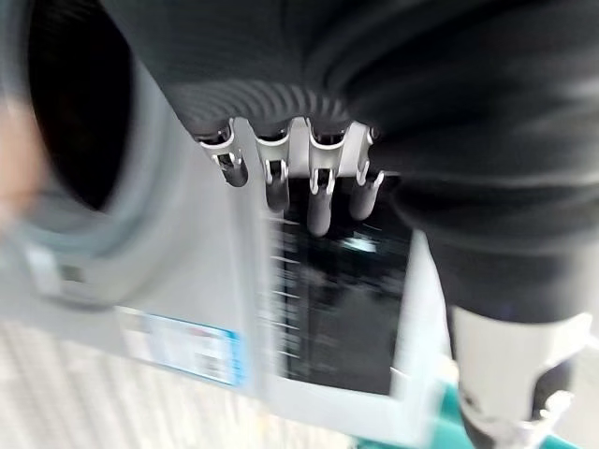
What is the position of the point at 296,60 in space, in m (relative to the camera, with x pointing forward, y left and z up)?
(0.065, 0.002, 0.040)

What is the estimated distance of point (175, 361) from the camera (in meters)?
0.314

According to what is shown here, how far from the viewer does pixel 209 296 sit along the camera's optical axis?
0.267 metres

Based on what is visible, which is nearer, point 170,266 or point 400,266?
point 400,266

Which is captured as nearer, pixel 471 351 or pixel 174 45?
pixel 174 45

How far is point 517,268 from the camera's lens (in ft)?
0.217

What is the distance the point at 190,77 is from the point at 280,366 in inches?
10.15

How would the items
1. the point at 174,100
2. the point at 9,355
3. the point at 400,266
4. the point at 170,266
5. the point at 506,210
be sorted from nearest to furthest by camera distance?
the point at 506,210 → the point at 174,100 → the point at 400,266 → the point at 170,266 → the point at 9,355

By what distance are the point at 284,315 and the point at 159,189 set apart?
149 millimetres

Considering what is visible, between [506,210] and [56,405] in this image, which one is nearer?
[506,210]

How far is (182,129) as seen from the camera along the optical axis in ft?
0.718

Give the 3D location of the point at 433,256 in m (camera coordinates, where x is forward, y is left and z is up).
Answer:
(0.085, -0.037, -0.004)

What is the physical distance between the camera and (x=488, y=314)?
0.255ft

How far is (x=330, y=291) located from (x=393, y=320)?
0.179 ft

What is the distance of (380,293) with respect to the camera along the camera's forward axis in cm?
22.5

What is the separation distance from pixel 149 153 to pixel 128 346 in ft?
0.725

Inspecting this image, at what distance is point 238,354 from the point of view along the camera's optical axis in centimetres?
28.5

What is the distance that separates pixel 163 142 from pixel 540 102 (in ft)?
0.781

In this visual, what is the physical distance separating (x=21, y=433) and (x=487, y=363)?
982 millimetres

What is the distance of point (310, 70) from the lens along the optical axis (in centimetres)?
6.8

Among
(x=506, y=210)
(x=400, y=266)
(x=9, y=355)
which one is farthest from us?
(x=9, y=355)

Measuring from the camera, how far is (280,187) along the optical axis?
0.500 feet

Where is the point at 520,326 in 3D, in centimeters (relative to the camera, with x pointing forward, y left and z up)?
(7.4, -5.4, -2.1)
